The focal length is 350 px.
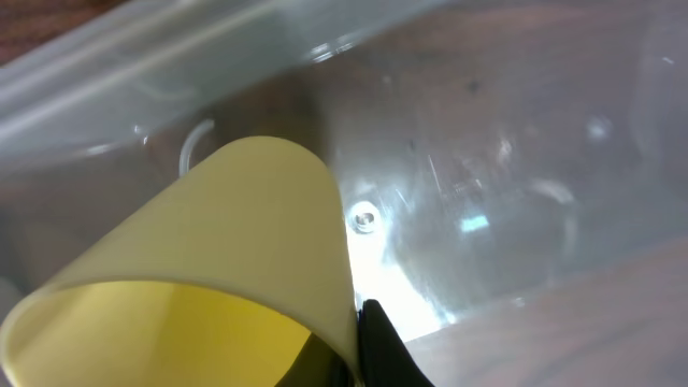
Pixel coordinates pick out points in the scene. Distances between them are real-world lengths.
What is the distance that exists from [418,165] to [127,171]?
14.2 centimetres

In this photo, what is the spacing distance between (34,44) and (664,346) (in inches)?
14.64

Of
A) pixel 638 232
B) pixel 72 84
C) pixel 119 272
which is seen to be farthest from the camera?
pixel 638 232

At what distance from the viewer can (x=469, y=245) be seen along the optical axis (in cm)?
18.6

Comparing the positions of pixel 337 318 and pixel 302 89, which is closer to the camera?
pixel 337 318

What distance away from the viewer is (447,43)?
0.502 feet

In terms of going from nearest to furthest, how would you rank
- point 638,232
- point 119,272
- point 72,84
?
point 119,272 → point 72,84 → point 638,232

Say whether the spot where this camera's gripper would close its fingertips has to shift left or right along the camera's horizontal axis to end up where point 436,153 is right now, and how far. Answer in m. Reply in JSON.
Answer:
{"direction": "right", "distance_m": 0.044}

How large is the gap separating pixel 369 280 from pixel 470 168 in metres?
0.079

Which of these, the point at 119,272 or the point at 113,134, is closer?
the point at 119,272

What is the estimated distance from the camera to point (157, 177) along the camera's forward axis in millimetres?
170

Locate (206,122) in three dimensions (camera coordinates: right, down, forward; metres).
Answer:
(-0.065, -0.034, 0.161)

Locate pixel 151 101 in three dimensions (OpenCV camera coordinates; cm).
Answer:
(-9.0, -4.2, 15.8)

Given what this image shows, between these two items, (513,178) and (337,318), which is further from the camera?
(513,178)

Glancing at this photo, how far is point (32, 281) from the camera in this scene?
18.6cm

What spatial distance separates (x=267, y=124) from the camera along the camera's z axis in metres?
0.162

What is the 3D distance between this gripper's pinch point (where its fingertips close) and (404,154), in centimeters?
9.5

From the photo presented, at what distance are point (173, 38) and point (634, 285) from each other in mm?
273

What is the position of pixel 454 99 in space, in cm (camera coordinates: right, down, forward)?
(4.9, -4.4, 16.1)

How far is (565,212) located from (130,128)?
0.722ft

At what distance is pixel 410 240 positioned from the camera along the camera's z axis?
18.4 centimetres

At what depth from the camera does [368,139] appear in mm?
166

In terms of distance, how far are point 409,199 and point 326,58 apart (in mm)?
78

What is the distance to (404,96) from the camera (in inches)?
6.29

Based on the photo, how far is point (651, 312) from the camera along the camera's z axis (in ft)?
0.673

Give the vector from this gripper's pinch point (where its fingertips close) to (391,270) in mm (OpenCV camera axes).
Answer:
(25, 8, 94)

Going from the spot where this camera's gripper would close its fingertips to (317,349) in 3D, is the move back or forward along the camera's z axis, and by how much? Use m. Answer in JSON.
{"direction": "back", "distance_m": 0.026}
